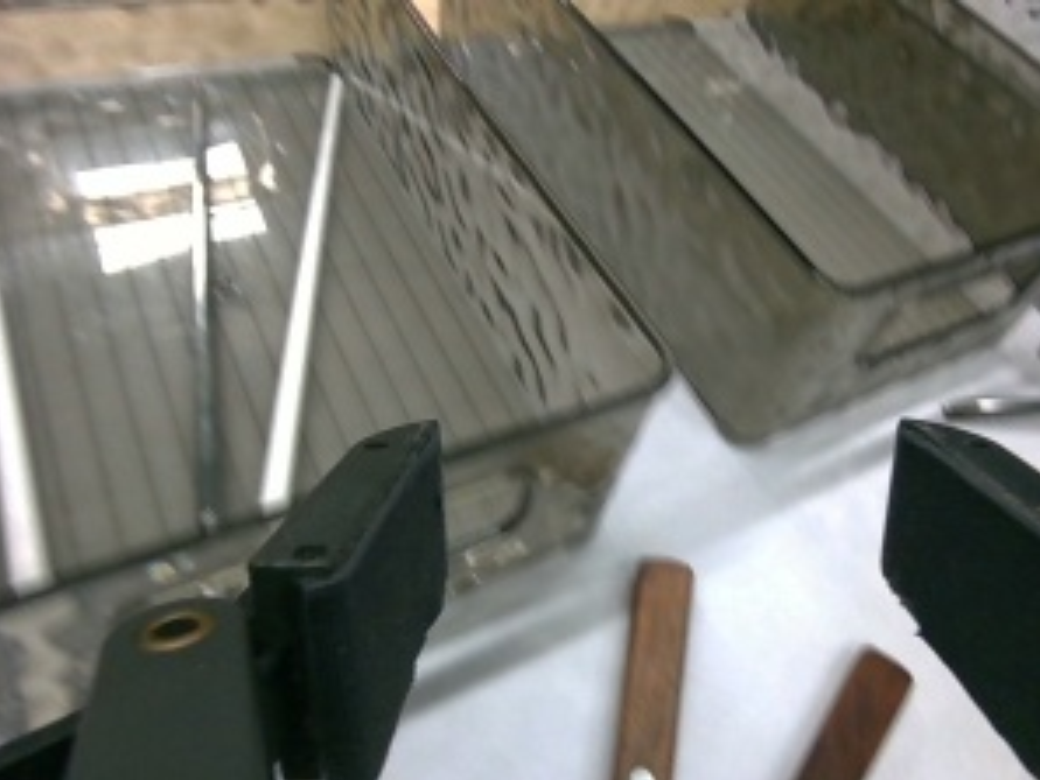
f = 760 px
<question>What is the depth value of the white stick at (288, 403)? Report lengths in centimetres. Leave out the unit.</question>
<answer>22.9</answer>
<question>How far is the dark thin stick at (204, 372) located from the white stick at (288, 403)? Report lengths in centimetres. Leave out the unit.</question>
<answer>2.8</answer>
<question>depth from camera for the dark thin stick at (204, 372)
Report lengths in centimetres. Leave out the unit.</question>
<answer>23.0</answer>
